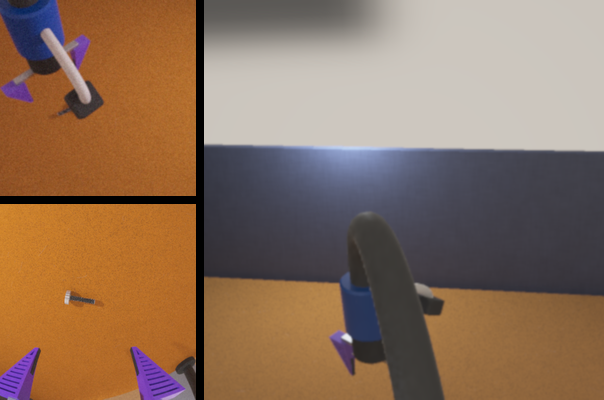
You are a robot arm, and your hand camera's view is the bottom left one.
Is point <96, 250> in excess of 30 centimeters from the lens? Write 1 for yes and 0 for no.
0
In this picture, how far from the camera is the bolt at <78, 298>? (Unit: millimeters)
Looks like 200 millimeters.
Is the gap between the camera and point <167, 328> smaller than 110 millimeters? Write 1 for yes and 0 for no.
0
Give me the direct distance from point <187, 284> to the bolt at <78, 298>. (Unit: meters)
roughly 0.229 meters
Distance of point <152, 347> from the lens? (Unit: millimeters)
Point <152, 347> sits about 286 millimeters away.
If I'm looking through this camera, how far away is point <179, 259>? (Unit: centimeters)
Close to 19.0 centimeters.
